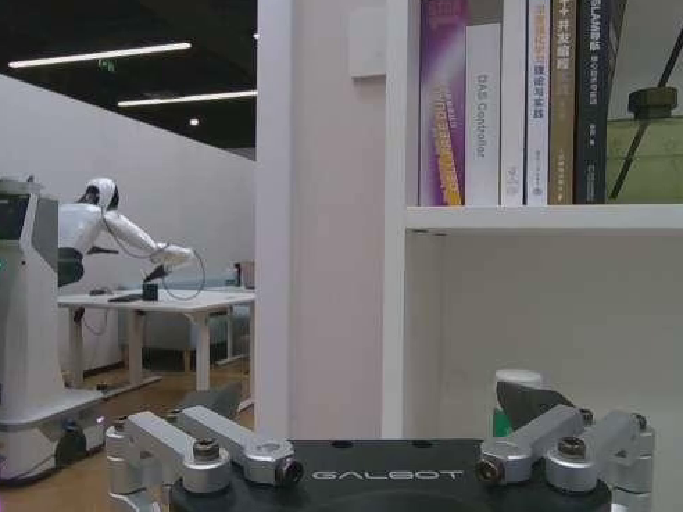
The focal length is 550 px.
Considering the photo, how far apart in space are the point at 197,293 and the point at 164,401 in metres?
0.728

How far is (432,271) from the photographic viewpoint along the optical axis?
23.65 inches

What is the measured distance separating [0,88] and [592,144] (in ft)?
13.368

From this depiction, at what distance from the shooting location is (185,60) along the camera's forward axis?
21.952 ft

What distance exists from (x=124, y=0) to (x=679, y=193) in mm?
6612

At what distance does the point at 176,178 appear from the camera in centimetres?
497.5

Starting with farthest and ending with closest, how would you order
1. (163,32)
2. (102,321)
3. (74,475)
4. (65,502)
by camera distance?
(163,32) > (102,321) > (74,475) > (65,502)

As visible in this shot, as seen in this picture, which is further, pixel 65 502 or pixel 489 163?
pixel 65 502

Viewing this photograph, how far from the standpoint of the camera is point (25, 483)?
2.273 m

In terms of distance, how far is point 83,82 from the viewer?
6.996m

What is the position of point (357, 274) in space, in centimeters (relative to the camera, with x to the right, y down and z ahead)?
(2.0, 2.4, 72.3)

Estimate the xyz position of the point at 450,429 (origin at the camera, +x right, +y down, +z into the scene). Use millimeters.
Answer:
(136, 218, 679)

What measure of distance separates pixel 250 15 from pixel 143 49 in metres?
1.380

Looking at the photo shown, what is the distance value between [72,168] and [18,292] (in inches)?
78.48

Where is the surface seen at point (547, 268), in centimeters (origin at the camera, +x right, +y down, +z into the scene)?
(24.3, 1.5, 64.1)

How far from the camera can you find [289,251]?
74.1 cm

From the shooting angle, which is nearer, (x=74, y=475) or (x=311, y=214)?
(x=311, y=214)

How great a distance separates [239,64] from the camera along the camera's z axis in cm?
656.1

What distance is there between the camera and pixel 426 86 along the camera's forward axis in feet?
1.668

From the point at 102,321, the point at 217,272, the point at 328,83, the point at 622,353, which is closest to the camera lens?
the point at 622,353

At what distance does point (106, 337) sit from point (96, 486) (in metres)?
2.069

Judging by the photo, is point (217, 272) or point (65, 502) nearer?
point (65, 502)

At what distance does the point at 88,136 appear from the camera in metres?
4.144
